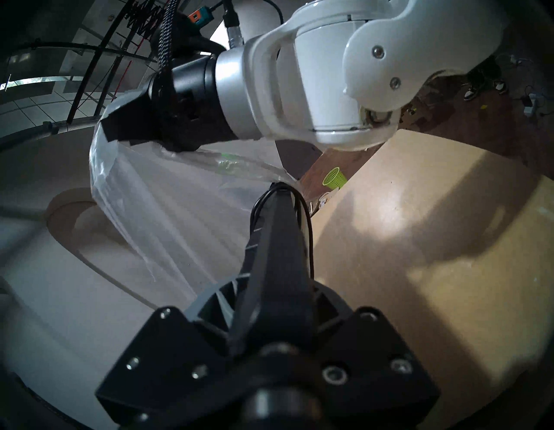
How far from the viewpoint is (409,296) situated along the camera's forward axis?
26.3 cm

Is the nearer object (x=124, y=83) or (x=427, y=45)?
(x=427, y=45)

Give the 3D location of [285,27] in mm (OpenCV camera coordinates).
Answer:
(8, -124, 124)

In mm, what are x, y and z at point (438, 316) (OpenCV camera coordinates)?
(194, 120, 213)

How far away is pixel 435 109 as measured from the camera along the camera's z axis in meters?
1.843

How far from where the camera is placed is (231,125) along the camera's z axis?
15.8cm

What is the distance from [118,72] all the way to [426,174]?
651.8cm

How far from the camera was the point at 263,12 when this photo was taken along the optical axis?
3.187 metres

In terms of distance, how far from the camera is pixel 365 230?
0.430 metres

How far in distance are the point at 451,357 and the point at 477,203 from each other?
0.672ft

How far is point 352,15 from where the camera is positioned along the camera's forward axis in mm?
99

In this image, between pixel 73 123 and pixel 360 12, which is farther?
pixel 73 123

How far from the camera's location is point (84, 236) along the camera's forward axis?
1.572 m

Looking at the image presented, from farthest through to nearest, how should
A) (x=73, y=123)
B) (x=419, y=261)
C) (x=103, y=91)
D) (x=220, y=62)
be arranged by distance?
(x=103, y=91)
(x=73, y=123)
(x=419, y=261)
(x=220, y=62)

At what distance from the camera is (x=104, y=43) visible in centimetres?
145.6

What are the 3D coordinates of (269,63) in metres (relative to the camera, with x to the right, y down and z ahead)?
(-0.003, -0.102, 0.134)

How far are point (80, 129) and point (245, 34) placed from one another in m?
3.135

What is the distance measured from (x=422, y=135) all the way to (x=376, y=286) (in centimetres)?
37.0

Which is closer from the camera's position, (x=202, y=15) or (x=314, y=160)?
(x=202, y=15)

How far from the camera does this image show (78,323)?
3.245ft

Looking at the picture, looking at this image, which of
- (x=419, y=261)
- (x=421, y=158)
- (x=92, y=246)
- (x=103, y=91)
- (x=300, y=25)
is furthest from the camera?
(x=103, y=91)

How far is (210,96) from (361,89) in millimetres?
103
